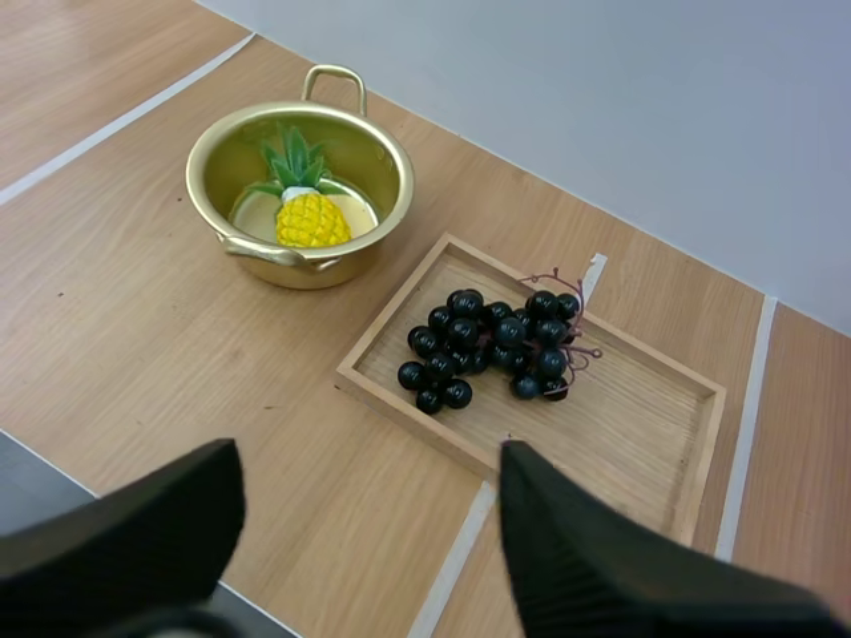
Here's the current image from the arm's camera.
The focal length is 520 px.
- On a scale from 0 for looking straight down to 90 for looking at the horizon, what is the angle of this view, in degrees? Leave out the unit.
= 33
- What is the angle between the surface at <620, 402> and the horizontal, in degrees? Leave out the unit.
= 1
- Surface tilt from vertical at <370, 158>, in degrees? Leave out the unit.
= 7
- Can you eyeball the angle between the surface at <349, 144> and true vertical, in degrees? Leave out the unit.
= 6
